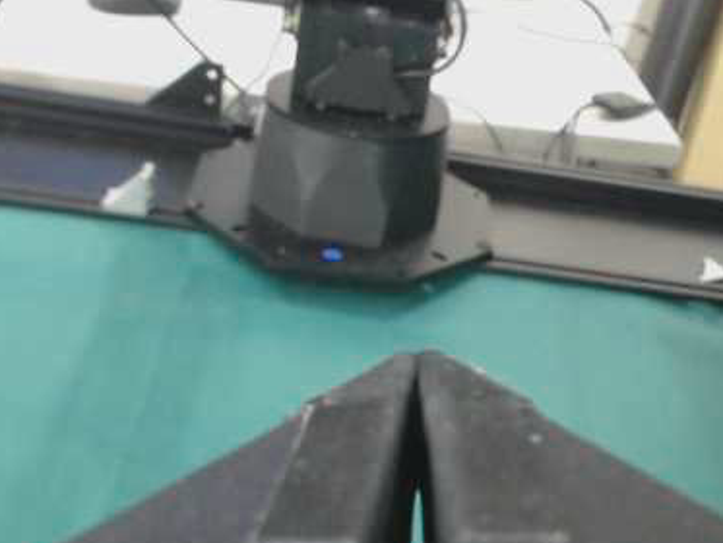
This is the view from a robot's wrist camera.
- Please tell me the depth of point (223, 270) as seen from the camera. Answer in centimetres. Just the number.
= 71.8
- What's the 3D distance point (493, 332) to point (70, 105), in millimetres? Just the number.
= 356
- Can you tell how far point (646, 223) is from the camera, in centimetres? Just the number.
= 85.1
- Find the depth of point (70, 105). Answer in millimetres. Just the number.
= 873
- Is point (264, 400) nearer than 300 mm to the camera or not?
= no
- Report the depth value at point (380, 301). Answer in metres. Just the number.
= 0.706
